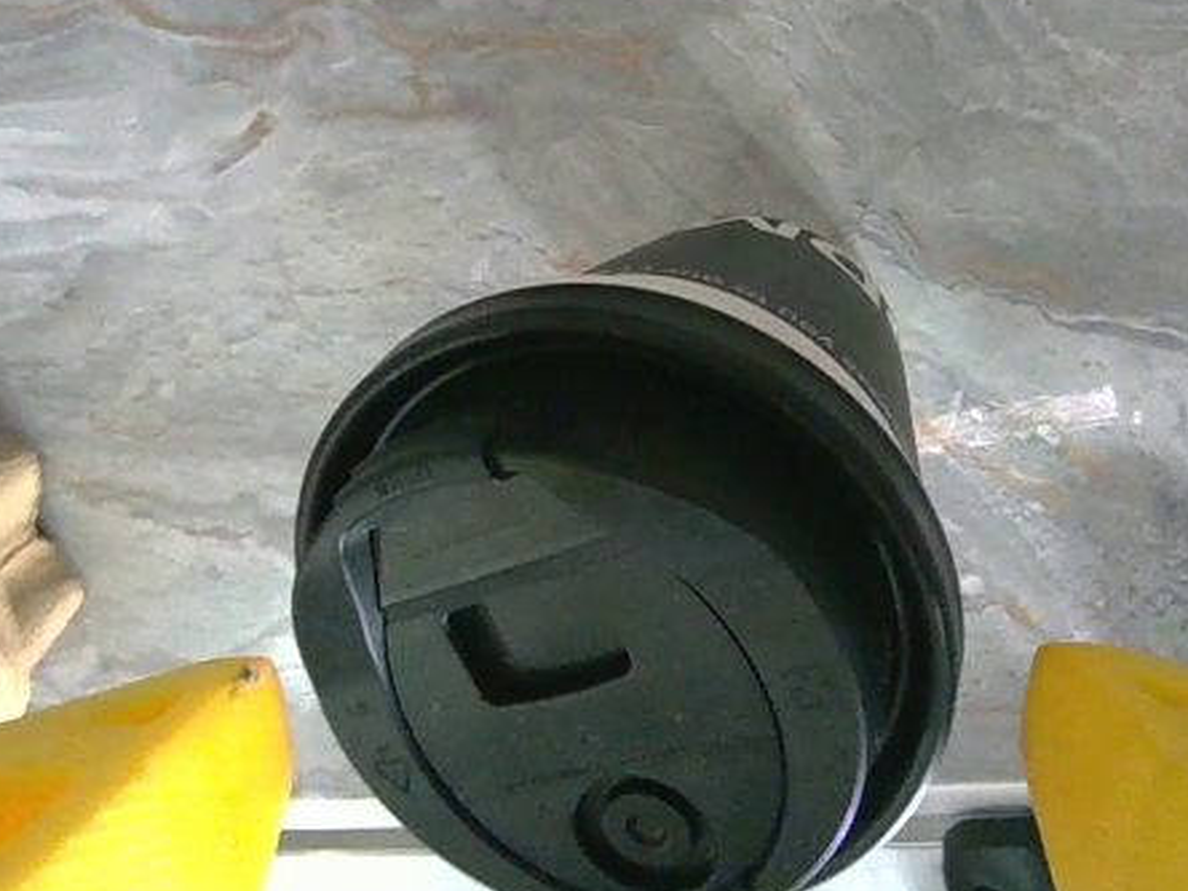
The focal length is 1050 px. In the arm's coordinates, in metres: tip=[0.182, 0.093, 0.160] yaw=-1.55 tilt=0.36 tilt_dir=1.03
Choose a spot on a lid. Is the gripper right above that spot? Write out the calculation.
Lid: pixel (616, 654)
Where the gripper would land: (708, 600)
Offset right in the image ~ -0.012 m
Offset up in the image ~ -0.011 m
Image right, in the arm's axes = (cos(yaw), sin(yaw)) = (cos(-1.55), sin(-1.55)) = (0.021, -1.000)
Image up, in the arm's axes = (-sin(yaw), cos(yaw)) = (1.000, 0.021)
Move = offset right * image right + offset up * image up = -0.012 * (0.021, -1.000) + (-0.011) * (1.000, 0.021) = (-0.011, 0.012) m
Target = tip + move = (0.182, 0.093) + (-0.011, 0.012) = (0.171, 0.105) m
Distance to move = sqrt((-0.011)**2 + 0.012**2) = 0.016 m
Lined up (within 0.02 m)? 0.016 < 0.02, so yes
